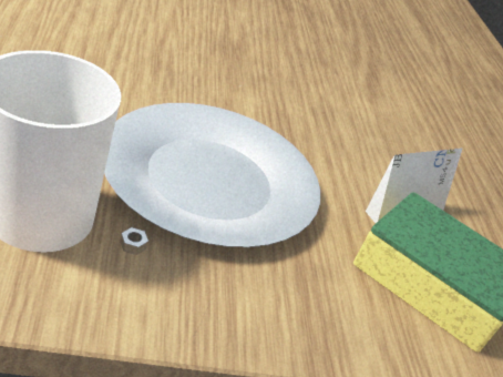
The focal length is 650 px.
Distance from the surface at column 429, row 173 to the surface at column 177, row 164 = 20.6 centimeters
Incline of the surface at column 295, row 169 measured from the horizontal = 12°
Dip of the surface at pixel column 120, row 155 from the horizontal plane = 12°
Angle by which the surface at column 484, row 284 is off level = 0°
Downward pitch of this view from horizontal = 36°
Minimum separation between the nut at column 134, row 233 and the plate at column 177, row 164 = 0.8 centimeters
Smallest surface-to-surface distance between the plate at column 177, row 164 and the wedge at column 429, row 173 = 4.6 centimeters
